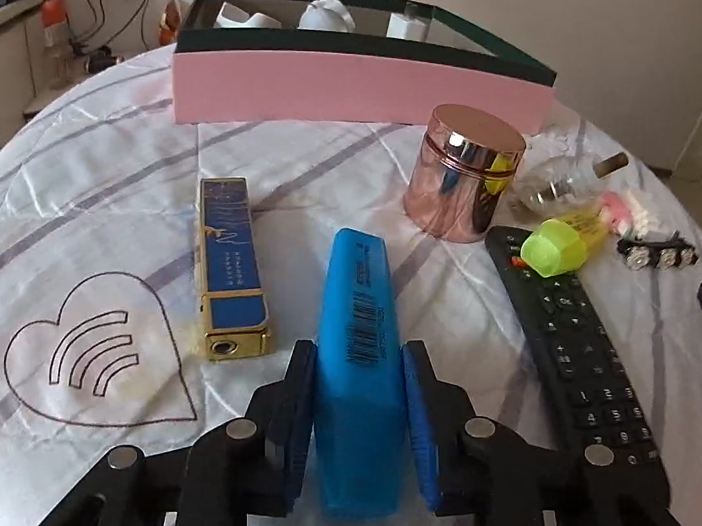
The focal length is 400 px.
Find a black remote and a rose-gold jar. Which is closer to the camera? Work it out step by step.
Black remote: pixel (573, 336), depth ≈ 13.2 cm
Rose-gold jar: pixel (463, 181), depth ≈ 16.4 cm
Compare the depths: 13.2 < 16.4
Answer: black remote
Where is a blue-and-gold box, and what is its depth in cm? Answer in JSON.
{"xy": [230, 265], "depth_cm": 12.7}
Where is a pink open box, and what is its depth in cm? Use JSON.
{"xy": [359, 97], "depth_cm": 24.3}
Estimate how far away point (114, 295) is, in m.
0.121
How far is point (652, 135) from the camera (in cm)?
208.8
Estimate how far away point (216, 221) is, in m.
0.141
